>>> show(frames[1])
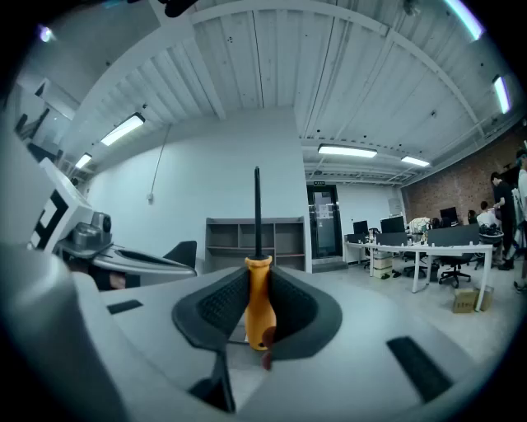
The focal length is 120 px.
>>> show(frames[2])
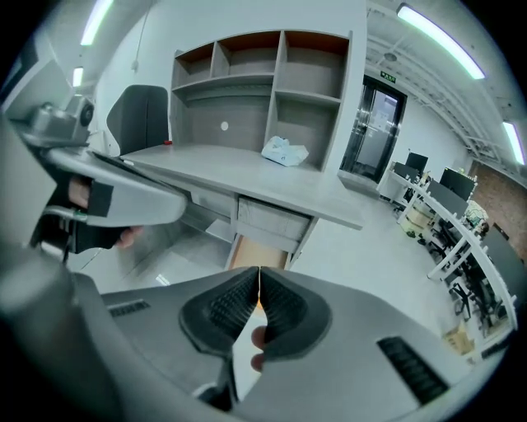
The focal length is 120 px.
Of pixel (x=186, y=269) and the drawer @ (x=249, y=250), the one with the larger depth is pixel (x=186, y=269).
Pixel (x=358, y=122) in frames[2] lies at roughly 2.1 meters from the camera.
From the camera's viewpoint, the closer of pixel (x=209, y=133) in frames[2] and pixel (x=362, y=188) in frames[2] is pixel (x=209, y=133) in frames[2].
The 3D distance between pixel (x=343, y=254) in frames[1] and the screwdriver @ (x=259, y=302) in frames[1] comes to 4.4 meters.
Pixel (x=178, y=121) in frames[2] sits 0.6 meters from the camera.
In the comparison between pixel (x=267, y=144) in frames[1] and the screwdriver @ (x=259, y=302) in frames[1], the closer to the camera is the screwdriver @ (x=259, y=302) in frames[1].
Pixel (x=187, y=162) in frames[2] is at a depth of 0.4 meters.
